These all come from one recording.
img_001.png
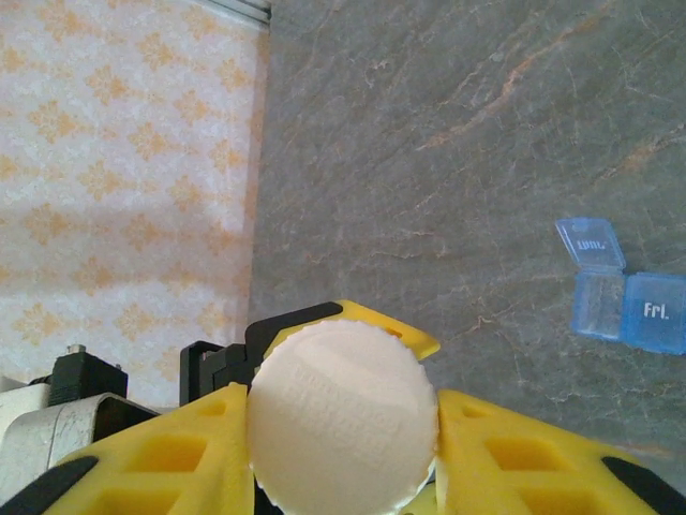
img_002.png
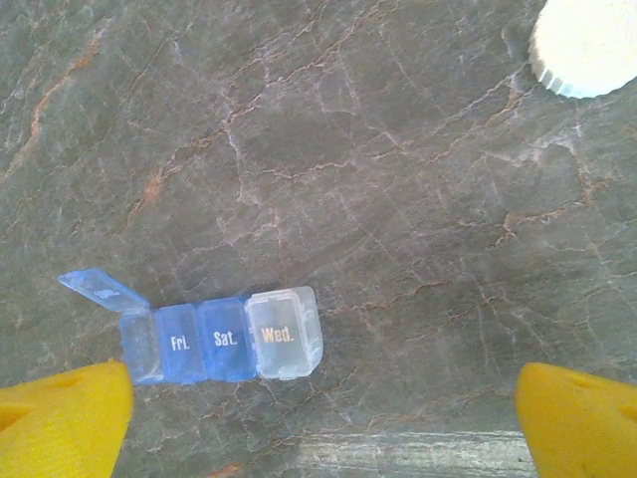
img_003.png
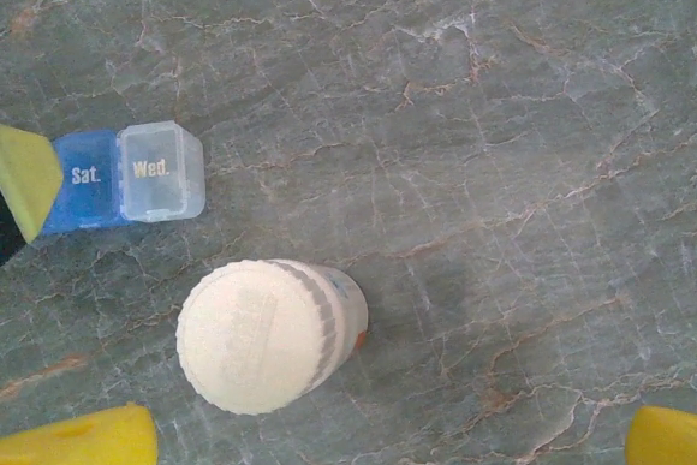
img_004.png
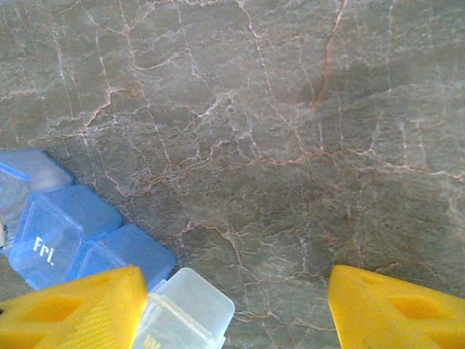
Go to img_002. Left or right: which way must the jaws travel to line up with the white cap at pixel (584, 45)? Right.
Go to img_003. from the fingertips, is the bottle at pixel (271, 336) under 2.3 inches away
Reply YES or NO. YES.
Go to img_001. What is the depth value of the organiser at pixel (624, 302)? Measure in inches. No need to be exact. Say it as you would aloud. Nine inches.
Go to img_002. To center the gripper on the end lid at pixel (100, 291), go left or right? Left.
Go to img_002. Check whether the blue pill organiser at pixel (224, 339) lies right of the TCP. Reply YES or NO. NO.
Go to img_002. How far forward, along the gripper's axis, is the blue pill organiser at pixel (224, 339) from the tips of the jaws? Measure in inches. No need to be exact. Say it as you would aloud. Three inches.
